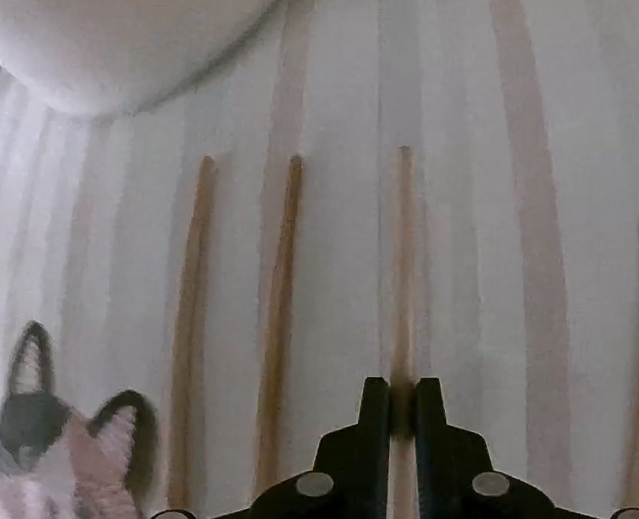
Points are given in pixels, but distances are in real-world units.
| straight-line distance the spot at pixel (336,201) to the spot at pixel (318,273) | 2.8 centimetres |
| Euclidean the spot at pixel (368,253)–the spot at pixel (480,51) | 9.6 centimetres |
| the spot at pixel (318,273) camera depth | 16.9 centimetres |
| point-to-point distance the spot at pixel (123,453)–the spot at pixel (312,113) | 16.3 centimetres |
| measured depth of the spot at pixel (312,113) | 18.4 centimetres |
